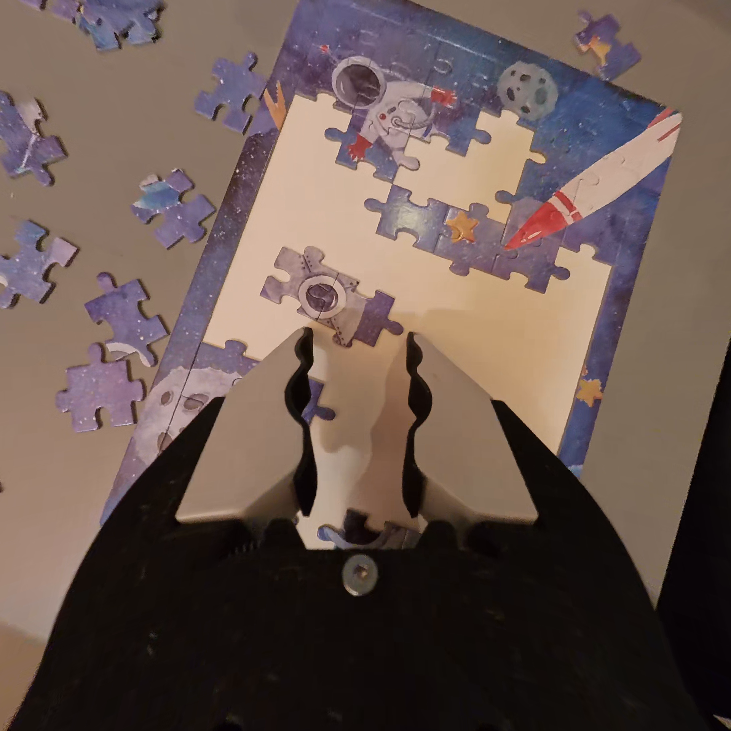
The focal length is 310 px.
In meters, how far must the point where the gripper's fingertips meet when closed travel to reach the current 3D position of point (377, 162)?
0.091

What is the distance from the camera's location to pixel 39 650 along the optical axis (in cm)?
13.9

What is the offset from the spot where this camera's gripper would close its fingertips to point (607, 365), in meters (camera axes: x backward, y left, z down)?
(-0.010, -0.128, 0.015)

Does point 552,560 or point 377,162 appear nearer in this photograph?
point 552,560

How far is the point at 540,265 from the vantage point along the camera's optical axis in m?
0.162

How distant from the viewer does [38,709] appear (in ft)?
0.130

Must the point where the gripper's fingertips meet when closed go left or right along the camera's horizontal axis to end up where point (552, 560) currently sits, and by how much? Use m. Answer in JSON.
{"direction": "right", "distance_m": 0.034}

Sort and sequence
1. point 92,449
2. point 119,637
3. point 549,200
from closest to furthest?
point 119,637, point 92,449, point 549,200

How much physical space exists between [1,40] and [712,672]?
473 millimetres

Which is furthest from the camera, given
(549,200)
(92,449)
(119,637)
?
(549,200)

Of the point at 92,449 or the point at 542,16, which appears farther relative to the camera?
the point at 542,16

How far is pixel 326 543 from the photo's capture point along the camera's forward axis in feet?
0.488

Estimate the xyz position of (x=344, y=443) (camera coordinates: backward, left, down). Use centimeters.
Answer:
(-15.2, 1.0, 3.9)

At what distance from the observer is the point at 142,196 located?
150 millimetres

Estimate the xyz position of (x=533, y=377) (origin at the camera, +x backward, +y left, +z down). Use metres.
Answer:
(-0.159, -0.087, 0.006)

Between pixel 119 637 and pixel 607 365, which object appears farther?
pixel 607 365

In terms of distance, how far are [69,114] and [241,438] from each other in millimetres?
195

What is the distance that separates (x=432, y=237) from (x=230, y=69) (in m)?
0.132

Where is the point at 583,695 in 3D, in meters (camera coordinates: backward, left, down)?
(-0.039, -0.028, 0.042)

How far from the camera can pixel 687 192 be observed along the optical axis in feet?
0.556

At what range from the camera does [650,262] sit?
166 mm

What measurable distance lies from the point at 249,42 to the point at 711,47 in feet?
0.843

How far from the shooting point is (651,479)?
161 millimetres

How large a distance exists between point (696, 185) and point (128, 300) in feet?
1.005

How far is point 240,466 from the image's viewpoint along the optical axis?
72mm

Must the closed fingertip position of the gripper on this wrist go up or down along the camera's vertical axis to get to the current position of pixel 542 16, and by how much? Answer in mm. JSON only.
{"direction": "up", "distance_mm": 177}

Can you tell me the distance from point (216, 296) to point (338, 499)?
0.381 ft
